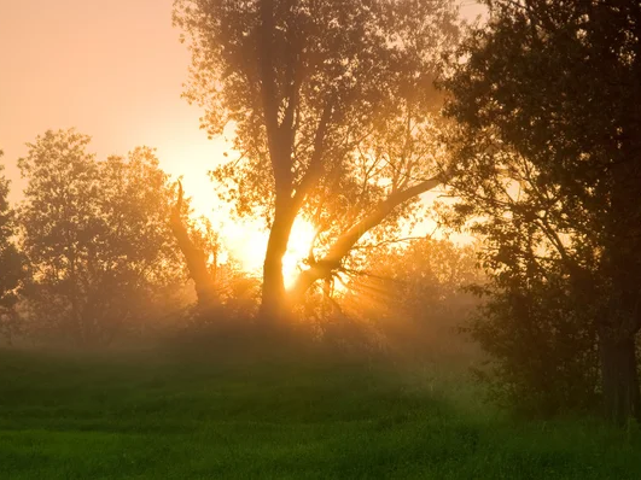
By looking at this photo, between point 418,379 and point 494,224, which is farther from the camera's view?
point 418,379

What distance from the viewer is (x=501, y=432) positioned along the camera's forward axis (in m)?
21.0

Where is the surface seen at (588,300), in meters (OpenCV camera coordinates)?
(7.76, 1.77, 21.75)

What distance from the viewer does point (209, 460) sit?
2088 cm

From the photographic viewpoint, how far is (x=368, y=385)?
37.7 m

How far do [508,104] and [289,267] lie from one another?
35684 mm

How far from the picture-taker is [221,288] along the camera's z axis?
192ft

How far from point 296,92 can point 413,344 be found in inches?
1001

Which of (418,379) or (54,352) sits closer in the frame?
(418,379)

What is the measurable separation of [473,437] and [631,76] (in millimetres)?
10458

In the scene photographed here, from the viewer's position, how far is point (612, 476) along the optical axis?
15669mm

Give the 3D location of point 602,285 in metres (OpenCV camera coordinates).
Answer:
(8.16, 1.31, 21.70)

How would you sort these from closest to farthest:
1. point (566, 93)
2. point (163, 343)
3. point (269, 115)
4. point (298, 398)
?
point (566, 93) → point (298, 398) → point (269, 115) → point (163, 343)

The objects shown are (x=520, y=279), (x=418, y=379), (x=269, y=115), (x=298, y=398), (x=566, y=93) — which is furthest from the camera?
(x=269, y=115)

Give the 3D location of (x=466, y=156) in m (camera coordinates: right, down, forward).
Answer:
(4.56, -2.62, 23.47)

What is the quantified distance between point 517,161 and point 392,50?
2916 centimetres

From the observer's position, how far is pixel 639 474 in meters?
15.9

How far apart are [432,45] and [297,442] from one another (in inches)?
1344

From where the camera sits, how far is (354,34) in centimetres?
4927

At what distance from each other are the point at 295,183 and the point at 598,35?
33.7m

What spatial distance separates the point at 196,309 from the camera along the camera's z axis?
58.3 meters

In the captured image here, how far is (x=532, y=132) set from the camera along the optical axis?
19.7 m

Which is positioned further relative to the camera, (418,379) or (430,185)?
(430,185)
